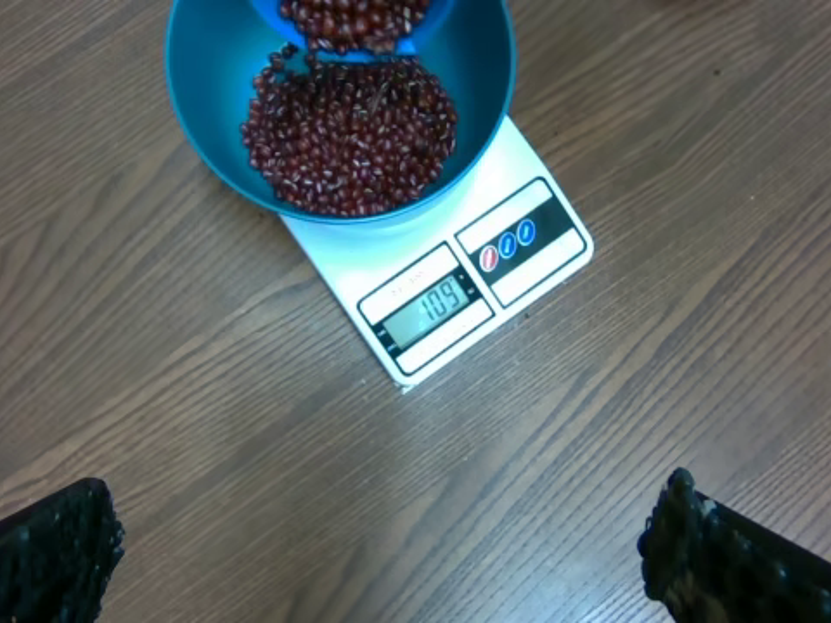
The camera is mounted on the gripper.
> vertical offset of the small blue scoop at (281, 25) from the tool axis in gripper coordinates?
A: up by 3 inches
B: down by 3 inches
A
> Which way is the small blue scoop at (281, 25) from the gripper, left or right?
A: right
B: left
B
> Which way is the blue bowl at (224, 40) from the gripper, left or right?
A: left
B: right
A
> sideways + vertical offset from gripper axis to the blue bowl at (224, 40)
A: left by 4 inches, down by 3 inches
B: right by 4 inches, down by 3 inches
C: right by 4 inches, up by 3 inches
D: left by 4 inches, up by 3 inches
D
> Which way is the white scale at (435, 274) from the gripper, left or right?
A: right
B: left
A
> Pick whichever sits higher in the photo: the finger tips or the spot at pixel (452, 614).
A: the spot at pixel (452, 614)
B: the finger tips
B
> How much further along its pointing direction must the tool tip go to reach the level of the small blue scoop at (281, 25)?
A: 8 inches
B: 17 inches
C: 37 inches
A
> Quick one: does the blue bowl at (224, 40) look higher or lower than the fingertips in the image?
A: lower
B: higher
B
